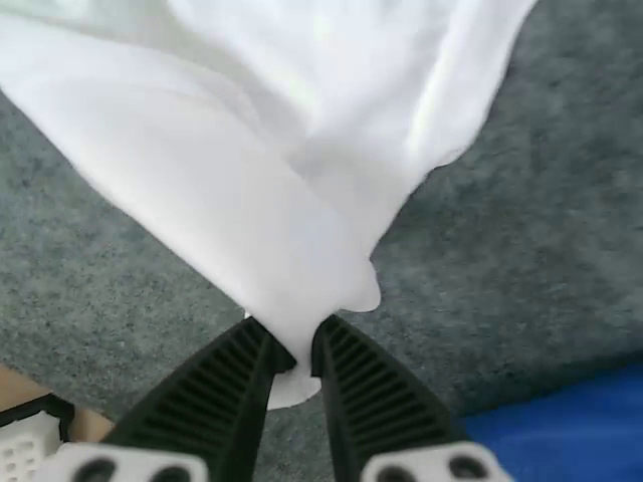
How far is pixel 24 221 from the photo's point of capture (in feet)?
0.633

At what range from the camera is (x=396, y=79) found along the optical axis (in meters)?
0.169

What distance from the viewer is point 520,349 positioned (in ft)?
0.757

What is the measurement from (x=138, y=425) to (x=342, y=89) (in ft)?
0.429

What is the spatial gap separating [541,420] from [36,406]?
244mm

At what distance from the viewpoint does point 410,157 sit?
180 millimetres

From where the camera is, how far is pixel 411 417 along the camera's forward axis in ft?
0.289

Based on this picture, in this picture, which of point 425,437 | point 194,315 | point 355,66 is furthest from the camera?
point 194,315

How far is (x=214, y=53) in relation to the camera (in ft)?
0.542

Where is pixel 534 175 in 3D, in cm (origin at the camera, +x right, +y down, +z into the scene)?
(9.4, -2.7, 19.8)

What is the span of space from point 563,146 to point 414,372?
12.6cm

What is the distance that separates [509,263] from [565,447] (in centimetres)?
9.6

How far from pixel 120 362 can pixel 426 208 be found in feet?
0.528

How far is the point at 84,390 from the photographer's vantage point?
0.224 metres

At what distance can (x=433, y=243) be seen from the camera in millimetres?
207

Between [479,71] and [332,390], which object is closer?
[332,390]

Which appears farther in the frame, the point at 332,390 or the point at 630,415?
the point at 630,415

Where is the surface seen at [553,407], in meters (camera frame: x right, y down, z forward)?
(0.112, 0.081, 0.218)

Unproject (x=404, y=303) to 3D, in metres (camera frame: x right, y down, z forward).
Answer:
(0.041, 0.032, 0.217)

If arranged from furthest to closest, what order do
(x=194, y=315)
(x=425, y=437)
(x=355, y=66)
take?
(x=194, y=315) → (x=355, y=66) → (x=425, y=437)

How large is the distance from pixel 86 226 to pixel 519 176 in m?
0.187

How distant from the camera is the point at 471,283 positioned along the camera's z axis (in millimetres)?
216
